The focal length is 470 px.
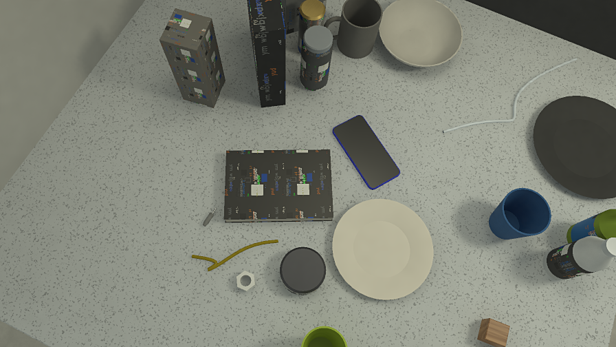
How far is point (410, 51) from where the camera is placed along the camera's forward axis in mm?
1074

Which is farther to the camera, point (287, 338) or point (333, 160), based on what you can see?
point (333, 160)

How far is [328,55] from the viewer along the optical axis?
91.5cm

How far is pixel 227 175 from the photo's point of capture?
3.045 ft

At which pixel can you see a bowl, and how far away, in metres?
(421, 32), 1.094 metres

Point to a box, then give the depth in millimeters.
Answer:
(194, 56), 832 millimeters

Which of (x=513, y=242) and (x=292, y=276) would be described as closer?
(x=292, y=276)

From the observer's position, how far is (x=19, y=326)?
83.6 cm

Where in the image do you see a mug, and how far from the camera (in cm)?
(355, 36), 99.1 cm

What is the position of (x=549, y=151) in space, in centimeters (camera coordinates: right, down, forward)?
(51.1, -4.7, 99.5)

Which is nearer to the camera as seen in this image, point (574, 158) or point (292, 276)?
point (292, 276)

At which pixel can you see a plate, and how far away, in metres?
(382, 249), 0.910 metres

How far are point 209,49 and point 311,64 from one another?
0.653 ft

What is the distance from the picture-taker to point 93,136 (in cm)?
97.0

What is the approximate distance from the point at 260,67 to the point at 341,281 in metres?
0.427

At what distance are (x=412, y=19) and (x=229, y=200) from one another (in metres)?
0.600

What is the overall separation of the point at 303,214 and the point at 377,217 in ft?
0.487

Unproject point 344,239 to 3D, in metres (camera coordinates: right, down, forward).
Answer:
(0.071, 0.128, 0.906)

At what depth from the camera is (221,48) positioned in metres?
1.059

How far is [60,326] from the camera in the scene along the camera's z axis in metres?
0.839

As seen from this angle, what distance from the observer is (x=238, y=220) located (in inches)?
35.90
